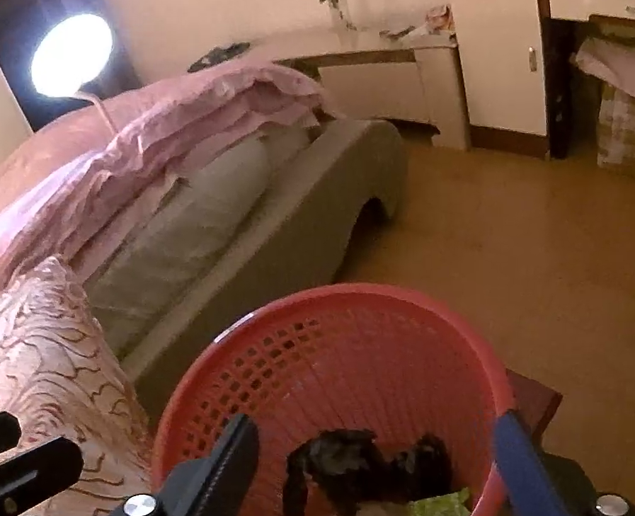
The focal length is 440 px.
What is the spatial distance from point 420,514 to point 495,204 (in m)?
1.041

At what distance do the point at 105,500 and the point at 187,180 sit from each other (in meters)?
0.732

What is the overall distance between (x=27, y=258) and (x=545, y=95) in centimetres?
136.8

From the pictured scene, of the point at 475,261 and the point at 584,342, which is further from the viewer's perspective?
the point at 475,261

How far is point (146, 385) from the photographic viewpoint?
2.442 feet

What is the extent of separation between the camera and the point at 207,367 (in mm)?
275

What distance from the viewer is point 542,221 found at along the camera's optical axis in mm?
1043

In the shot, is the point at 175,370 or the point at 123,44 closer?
the point at 175,370

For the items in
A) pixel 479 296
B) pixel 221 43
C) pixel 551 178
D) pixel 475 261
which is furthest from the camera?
pixel 221 43

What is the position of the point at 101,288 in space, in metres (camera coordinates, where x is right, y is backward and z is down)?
(-0.409, -0.751, 0.046)

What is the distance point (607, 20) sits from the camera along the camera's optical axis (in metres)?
0.834

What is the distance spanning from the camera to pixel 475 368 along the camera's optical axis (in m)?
0.215

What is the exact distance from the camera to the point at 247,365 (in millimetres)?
290

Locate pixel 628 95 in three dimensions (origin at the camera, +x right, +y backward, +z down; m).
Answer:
(0.856, -0.953, -0.502)

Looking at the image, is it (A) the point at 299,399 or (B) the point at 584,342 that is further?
(B) the point at 584,342

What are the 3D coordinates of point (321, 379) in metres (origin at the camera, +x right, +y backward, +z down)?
(0.002, -0.309, 0.087)

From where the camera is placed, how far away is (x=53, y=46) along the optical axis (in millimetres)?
808

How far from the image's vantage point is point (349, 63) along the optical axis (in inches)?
60.14

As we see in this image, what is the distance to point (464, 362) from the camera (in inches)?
9.05

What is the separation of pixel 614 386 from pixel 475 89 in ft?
3.329

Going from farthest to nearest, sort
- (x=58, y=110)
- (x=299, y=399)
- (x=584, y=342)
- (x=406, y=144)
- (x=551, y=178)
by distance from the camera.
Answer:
(x=58, y=110) → (x=406, y=144) → (x=551, y=178) → (x=584, y=342) → (x=299, y=399)

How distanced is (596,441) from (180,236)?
860 millimetres

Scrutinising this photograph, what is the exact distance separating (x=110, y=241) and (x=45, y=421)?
1.993 ft
